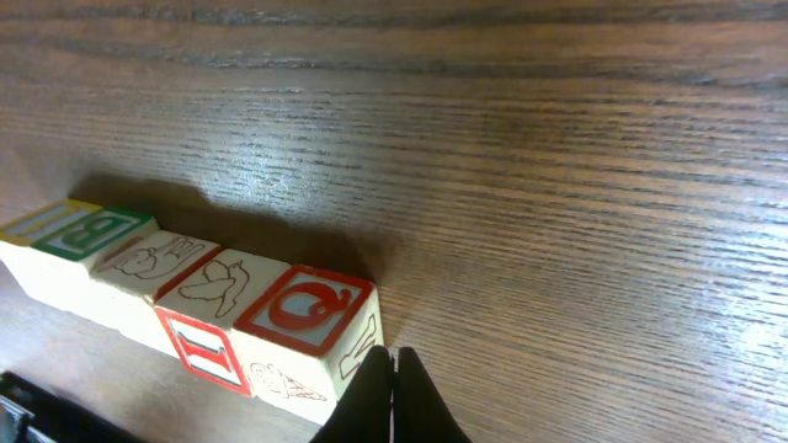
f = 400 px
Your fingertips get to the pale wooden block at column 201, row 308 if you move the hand 53 millimetres left, 2 millimetres up and 19 millimetres forward.
